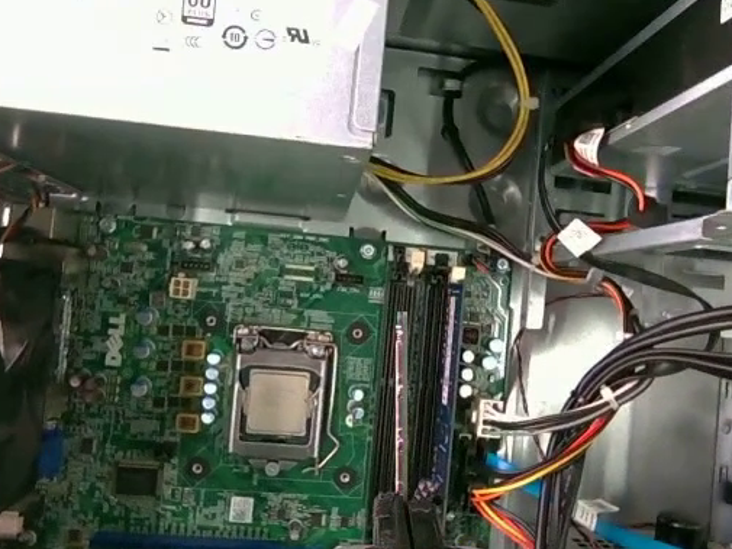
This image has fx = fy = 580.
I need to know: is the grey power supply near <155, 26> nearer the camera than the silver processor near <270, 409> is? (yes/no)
Yes.
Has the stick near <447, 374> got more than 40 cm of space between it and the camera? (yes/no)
No.
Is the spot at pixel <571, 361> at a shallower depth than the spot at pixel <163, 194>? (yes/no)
No.
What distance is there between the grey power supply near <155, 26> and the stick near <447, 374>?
About 20.0 cm.
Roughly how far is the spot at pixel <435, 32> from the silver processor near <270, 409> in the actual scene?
About 21.1 cm.
